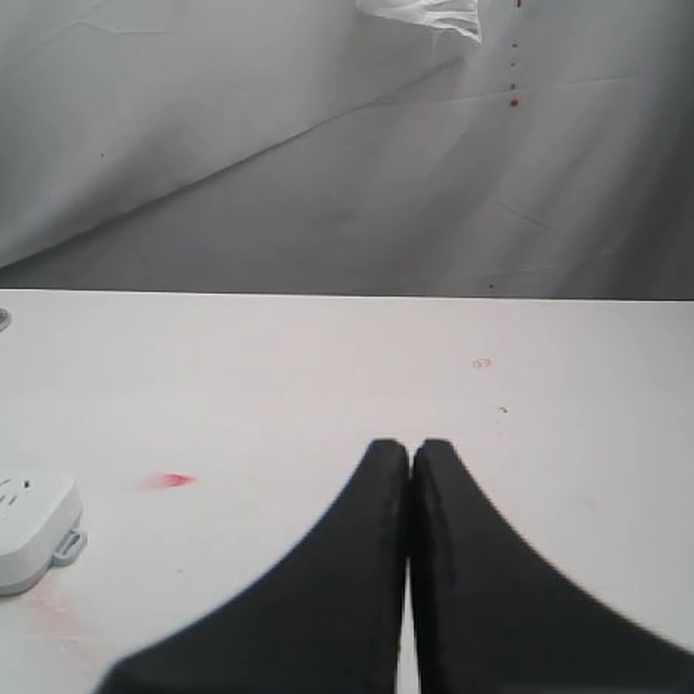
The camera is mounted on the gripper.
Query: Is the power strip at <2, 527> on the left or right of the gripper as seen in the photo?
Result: Left, that's it.
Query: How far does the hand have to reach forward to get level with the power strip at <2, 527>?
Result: Estimated 21.8 cm.
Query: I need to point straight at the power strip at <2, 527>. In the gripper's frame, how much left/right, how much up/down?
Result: Shift 20.2 cm to the left and 15.3 cm down.
